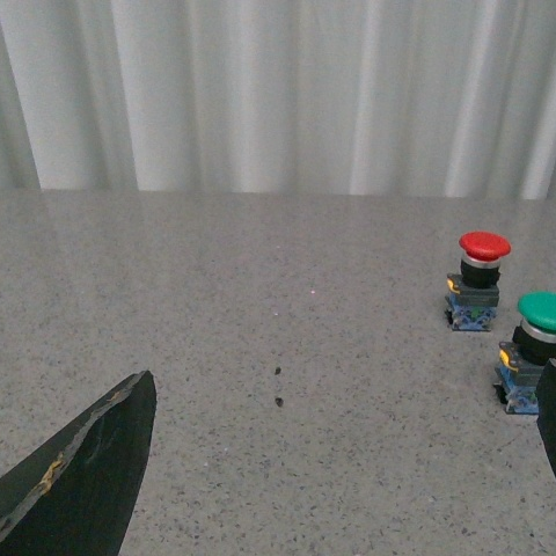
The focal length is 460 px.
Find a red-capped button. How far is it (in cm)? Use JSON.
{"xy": [483, 246], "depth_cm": 35.3}
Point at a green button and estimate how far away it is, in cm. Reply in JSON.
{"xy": [555, 313], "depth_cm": 27.2}
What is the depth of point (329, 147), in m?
0.662
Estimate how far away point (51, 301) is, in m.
0.423
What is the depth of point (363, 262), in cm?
49.5
